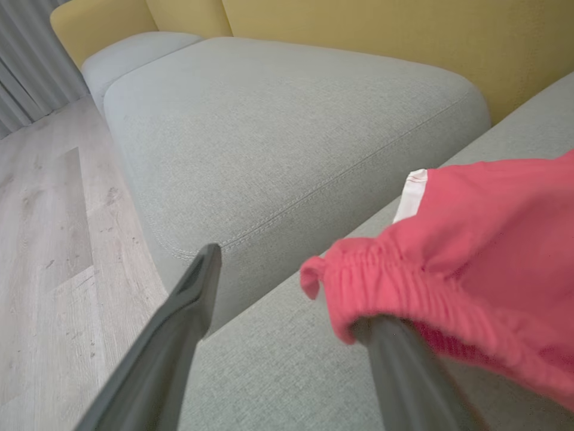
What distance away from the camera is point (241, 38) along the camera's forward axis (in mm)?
984

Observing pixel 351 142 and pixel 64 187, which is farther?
pixel 64 187

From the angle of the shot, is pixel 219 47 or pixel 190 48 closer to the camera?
pixel 219 47

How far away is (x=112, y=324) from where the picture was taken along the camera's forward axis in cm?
69.0

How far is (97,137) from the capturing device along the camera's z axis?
1663mm

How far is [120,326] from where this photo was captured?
2.229 ft

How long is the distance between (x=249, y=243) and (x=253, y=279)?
0.141ft

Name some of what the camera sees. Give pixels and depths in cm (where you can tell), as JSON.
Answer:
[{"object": "grey sofa seat", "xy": [253, 371], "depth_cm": 17.8}, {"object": "garment", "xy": [521, 239]}]

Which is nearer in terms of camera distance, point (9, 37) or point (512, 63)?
point (512, 63)

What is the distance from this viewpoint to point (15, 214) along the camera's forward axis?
1251mm

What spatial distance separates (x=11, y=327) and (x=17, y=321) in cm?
2.2

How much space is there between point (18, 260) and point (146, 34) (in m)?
1.437

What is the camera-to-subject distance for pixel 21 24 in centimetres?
216.6

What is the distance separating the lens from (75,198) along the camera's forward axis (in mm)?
1206

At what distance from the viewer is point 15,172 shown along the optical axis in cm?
165.0

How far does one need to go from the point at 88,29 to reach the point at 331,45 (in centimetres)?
193.8

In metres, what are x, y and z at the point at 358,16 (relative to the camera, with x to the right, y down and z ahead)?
(0.156, -0.433, 0.649)

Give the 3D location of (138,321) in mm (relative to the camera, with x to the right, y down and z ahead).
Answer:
(-359, 256, 678)
